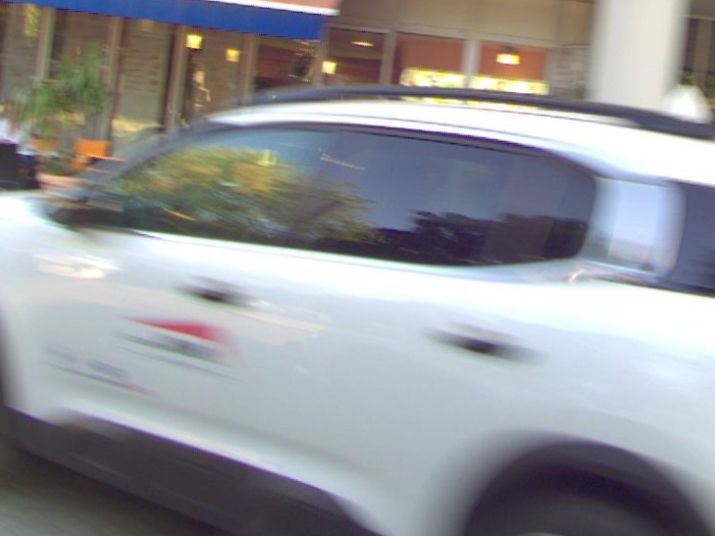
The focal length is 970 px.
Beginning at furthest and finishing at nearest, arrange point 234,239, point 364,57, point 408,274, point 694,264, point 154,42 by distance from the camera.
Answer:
point 364,57
point 154,42
point 234,239
point 408,274
point 694,264

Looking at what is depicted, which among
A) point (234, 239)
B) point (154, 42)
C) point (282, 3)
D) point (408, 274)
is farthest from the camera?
point (154, 42)

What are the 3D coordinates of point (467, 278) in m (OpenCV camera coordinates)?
(0.31, 0.03, 2.67)

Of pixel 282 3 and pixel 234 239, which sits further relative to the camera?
pixel 282 3

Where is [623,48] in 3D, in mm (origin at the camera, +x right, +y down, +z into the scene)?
(2014, -1592, 7040)

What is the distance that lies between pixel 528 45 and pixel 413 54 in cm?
266

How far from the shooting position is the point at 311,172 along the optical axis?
10.2 feet

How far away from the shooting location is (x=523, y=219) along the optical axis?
269cm

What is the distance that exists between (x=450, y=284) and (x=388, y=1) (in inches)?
425

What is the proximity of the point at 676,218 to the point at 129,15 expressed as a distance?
9870 millimetres

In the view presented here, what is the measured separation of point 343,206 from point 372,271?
1.06 feet

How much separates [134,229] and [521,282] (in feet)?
5.02

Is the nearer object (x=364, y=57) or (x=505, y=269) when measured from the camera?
(x=505, y=269)

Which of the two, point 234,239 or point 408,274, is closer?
point 408,274

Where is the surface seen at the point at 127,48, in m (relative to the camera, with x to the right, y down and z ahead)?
(-3.18, -2.97, 13.87)

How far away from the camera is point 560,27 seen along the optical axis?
40.7 ft

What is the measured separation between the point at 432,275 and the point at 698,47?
13169mm

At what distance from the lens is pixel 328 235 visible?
9.95 feet

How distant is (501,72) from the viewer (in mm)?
14161

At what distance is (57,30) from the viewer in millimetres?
16759

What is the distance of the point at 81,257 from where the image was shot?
3587 millimetres

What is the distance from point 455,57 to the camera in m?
14.5

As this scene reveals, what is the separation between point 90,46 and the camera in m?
14.0
